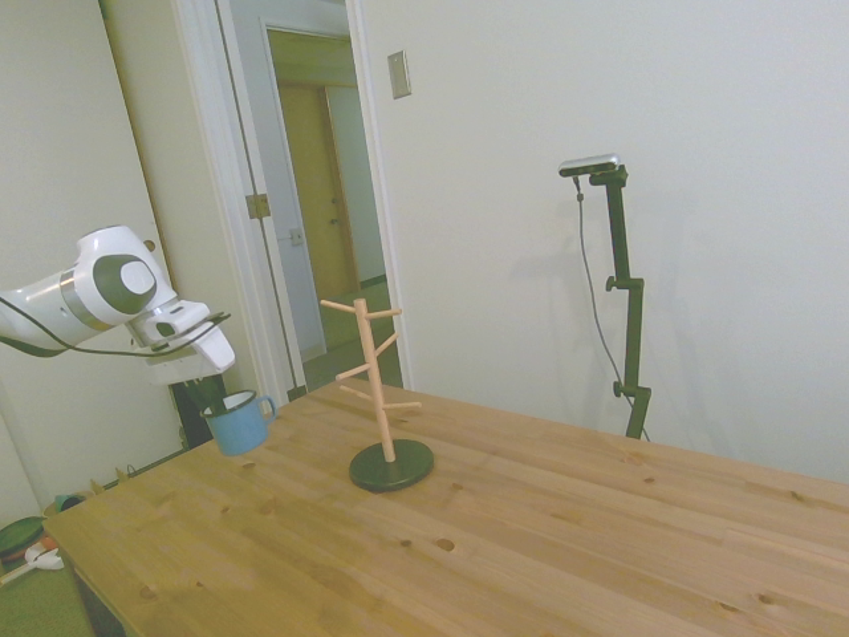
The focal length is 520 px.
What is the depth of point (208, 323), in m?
0.791
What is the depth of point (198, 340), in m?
0.764
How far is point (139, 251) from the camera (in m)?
0.769
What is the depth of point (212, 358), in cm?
77.4
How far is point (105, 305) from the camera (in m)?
0.671
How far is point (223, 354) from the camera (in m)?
0.787
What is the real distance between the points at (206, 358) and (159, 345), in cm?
8.2
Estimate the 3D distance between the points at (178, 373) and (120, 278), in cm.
20.6
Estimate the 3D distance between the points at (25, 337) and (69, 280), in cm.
9.4
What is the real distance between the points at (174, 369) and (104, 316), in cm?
17.4
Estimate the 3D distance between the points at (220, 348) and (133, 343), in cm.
20.0
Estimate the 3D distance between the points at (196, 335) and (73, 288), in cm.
16.4
